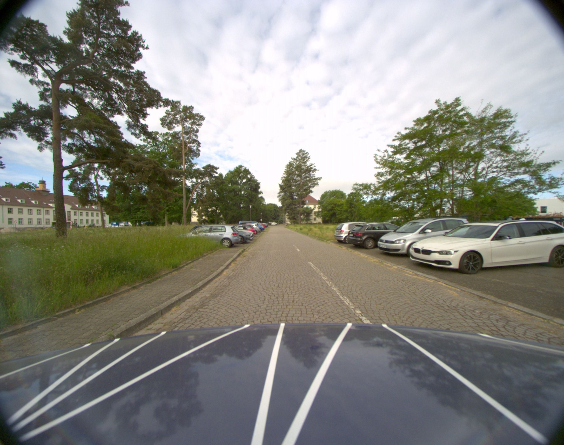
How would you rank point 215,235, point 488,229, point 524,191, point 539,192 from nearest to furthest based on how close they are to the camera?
1. point 488,229
2. point 215,235
3. point 539,192
4. point 524,191

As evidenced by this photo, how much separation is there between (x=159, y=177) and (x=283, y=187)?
213 feet

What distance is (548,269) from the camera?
19.2 ft

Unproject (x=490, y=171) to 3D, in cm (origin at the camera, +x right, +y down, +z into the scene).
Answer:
(1760, -451, 1677)

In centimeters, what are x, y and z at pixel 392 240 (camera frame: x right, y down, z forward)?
(474, 70, 858)

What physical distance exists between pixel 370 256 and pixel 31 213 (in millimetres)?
123916

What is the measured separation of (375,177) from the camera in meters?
16.4

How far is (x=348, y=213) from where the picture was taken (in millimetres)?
68586

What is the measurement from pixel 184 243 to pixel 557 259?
12167 mm

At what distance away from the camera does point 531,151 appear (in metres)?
14.4

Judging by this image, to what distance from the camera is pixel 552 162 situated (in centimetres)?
1309

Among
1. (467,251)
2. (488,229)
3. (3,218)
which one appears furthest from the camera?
(3,218)

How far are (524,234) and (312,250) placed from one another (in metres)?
7.93

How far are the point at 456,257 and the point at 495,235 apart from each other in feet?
5.23

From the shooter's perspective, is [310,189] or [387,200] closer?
[387,200]

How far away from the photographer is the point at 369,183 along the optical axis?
54.1 feet

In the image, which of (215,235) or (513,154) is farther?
(513,154)

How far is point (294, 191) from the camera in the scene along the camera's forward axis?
7743 centimetres

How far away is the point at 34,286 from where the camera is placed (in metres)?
3.56

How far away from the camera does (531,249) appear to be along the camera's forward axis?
18.6 feet

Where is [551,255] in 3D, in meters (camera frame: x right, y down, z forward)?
(7.79, 0.89, 5.74)

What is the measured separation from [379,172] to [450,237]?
36.6 feet

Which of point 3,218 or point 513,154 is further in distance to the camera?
point 3,218
